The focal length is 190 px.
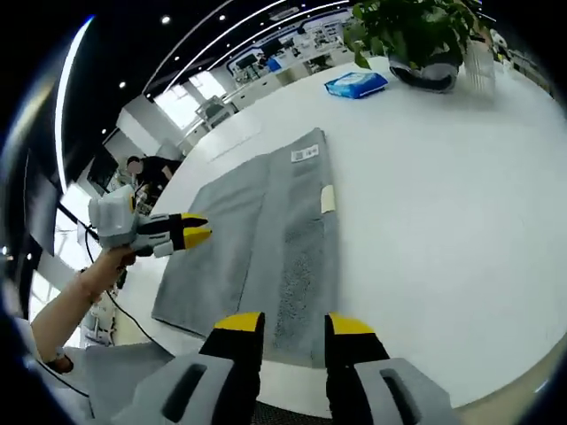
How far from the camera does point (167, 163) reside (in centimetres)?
170.9

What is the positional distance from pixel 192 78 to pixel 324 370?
6.237 metres

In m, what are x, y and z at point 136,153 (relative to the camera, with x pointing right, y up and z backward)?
(-3.129, 1.440, -2.629)

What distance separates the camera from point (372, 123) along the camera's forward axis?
27.2 centimetres

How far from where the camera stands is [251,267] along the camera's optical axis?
0.713ft

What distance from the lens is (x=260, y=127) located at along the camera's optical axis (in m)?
0.546

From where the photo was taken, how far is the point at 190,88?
3.625 m

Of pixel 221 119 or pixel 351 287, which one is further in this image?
pixel 221 119

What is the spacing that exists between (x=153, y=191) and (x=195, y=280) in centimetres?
211.8

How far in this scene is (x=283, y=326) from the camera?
0.157 meters

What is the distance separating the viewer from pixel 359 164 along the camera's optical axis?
0.767 feet

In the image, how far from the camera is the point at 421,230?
0.478 ft

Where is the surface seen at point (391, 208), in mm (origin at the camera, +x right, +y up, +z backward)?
(105, 17, -175)

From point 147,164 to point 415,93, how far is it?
229.9 centimetres

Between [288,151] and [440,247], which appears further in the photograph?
[288,151]

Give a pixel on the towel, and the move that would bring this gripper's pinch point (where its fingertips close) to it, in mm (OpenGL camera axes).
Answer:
[266, 239], offset (-42, 36, -104)

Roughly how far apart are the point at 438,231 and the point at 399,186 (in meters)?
0.072

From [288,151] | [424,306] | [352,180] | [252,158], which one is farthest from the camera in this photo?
[252,158]
